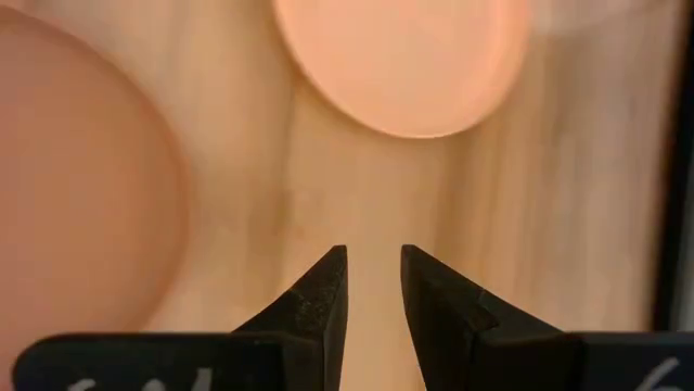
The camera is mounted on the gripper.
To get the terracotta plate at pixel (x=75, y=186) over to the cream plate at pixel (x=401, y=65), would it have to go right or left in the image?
right
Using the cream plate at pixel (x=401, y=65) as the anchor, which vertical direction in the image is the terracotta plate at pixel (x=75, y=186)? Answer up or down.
down
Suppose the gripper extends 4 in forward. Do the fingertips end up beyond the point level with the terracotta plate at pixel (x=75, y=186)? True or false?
True.
